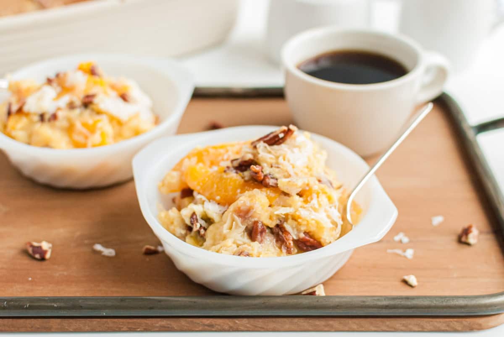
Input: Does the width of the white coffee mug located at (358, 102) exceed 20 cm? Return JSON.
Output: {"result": false}
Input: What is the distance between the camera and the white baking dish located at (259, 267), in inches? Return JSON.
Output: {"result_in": 16}
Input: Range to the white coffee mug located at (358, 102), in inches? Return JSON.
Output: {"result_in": 21}
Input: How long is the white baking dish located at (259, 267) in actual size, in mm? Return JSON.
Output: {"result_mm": 133}
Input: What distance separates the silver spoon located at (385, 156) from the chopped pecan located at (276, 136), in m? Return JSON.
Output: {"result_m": 0.07}
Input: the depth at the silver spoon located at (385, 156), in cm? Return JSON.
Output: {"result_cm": 47}
